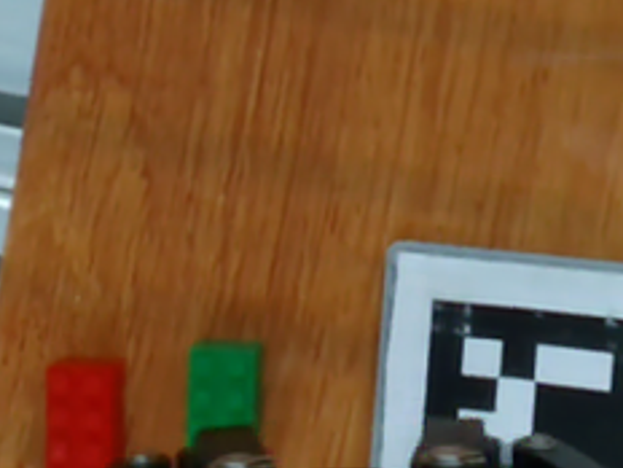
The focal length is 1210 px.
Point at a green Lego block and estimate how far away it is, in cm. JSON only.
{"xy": [224, 391], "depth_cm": 28.3}
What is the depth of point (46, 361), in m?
0.30
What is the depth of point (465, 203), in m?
0.28
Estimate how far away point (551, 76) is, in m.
0.28
